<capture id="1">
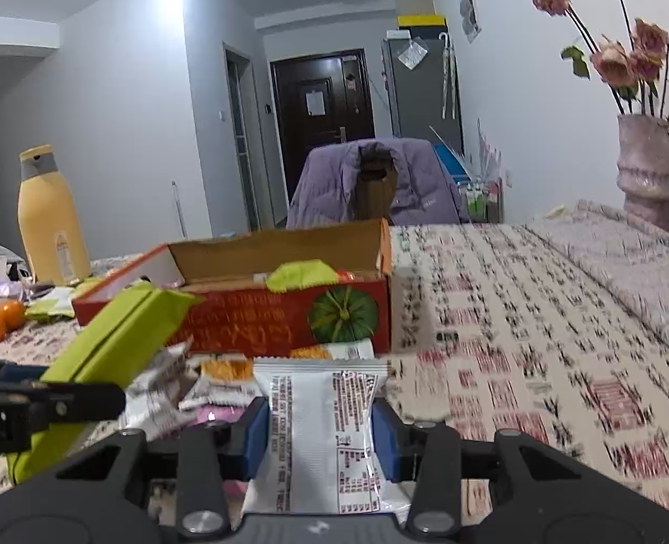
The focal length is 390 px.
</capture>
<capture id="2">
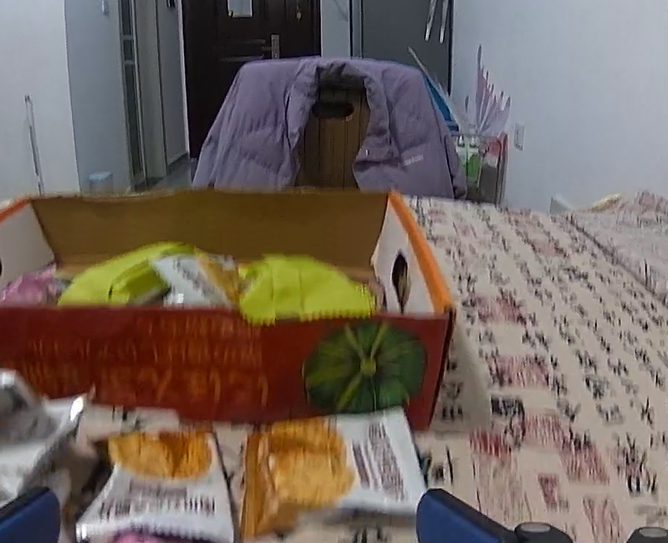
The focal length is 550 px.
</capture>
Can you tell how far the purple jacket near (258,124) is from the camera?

about 122.8 cm

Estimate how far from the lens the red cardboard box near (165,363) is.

about 25.3 cm

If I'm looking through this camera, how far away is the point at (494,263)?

about 52.1 cm

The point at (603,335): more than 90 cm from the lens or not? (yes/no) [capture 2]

no

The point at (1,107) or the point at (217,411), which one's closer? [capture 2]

the point at (217,411)

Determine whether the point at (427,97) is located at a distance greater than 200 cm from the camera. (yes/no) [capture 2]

no

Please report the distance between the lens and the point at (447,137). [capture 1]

about 298.4 cm

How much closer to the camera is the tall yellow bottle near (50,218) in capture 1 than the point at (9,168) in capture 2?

197.9 cm

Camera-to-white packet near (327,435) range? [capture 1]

about 13.0 cm

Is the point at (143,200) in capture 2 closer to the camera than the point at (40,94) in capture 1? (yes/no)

yes

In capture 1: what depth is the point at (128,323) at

about 17.2 cm

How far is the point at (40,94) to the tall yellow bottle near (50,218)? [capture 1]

about 338.0 cm

